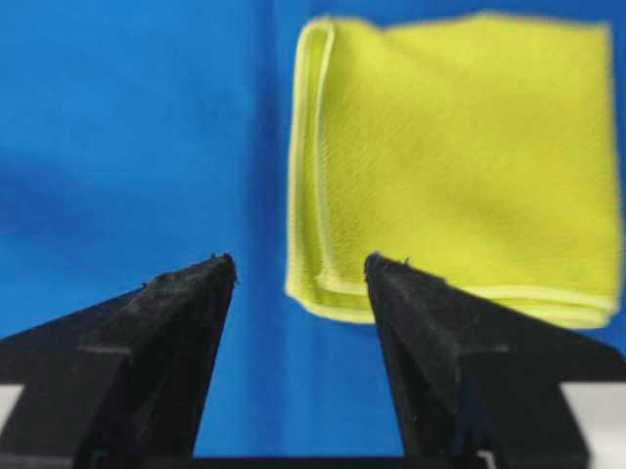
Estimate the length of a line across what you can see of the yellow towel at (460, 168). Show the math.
True size ≈ 15.4 cm
Edge pixels: (289, 165), (615, 172)
Apparent size = √((615 − 289)² + (172 − 165)²) = 326 px
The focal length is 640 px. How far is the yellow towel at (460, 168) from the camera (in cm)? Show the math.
Distance = focal length × true size / apparent size = 640 × 15.4 / 326 = 30.2 cm
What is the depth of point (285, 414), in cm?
30.1
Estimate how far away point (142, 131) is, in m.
0.34
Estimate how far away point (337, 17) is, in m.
0.34
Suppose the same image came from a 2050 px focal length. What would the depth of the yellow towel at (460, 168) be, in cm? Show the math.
Distance = focal length × true size / apparent size = 2050 × 15.4 / 326 = 96.8 cm
